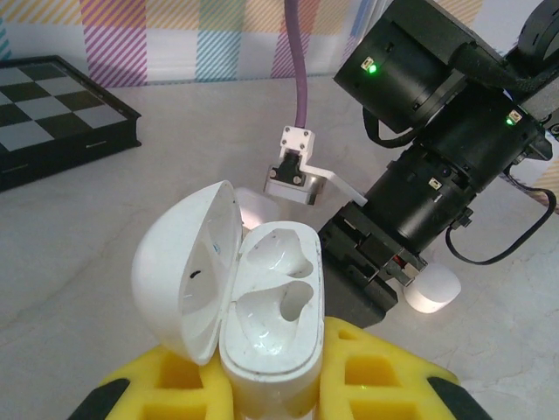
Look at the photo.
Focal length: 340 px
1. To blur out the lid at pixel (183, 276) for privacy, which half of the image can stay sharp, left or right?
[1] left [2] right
2
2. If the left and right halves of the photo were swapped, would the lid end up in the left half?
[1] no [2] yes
1
